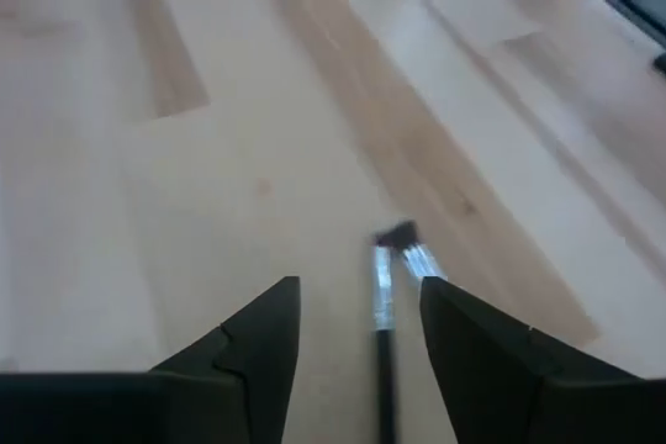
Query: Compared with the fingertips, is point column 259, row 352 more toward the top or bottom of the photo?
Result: Point column 259, row 352 is nearer the bottom of the photo than the fingertips.
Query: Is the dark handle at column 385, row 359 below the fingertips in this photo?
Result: Yes.
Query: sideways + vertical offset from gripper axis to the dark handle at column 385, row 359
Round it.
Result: Move 1 centimeter right and 3 centimeters down.
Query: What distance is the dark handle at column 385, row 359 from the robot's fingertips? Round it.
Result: About 3 centimeters from the dark handle at column 385, row 359.
